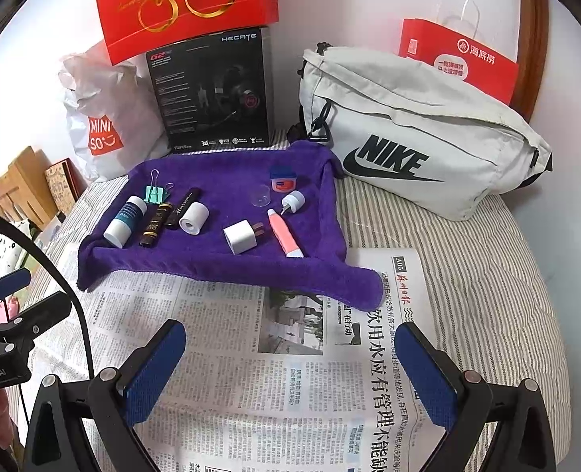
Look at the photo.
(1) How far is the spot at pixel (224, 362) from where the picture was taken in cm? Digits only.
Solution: 20.1
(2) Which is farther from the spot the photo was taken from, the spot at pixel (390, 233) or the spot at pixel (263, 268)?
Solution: spot at pixel (390, 233)
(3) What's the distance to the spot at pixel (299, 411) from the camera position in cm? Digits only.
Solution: 16.3
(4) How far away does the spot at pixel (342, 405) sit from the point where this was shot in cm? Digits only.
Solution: 16.5
